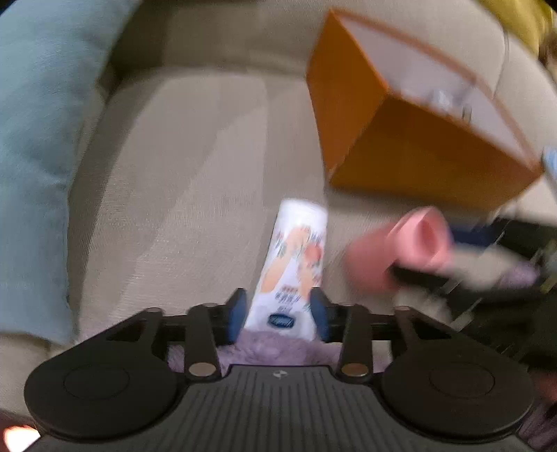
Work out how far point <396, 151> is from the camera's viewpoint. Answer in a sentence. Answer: The distance from the camera to point <396, 151> is 20.5 cm.
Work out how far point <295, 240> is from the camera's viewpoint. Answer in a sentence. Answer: The distance from the camera to point <295, 240> is 19.9 cm.
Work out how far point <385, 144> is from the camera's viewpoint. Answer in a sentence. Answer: The distance from the camera to point <385, 144> is 19.9 cm.
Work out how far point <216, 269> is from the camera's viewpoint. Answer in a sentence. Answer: The distance from the camera to point <216, 269> is 20.1 cm.
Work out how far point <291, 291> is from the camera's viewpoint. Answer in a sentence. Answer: The distance from the camera to point <291, 291> is 18.2 cm.
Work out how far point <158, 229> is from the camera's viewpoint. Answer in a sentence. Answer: The distance from the camera to point <158, 229> is 20.3 cm.
